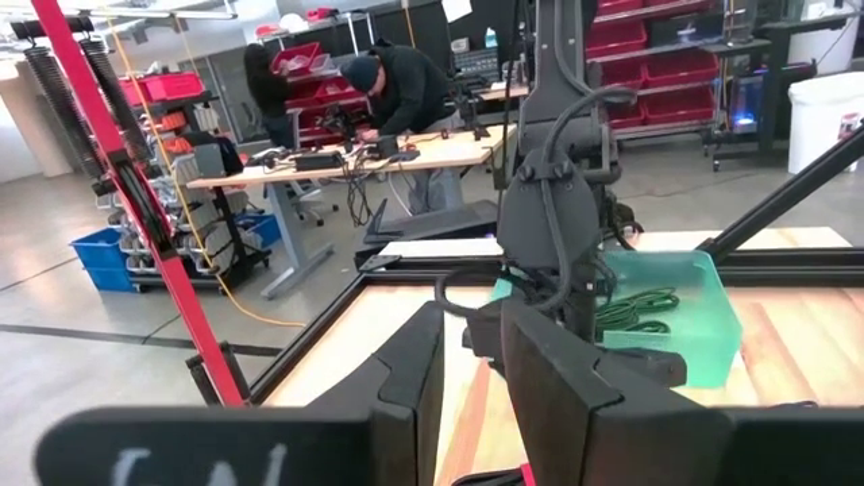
Question: Please find the distance between the teal bin @ (704, 338) and the gripper's fingertips. Tell me briefly.
Answer: Estimated at 38.6 cm.

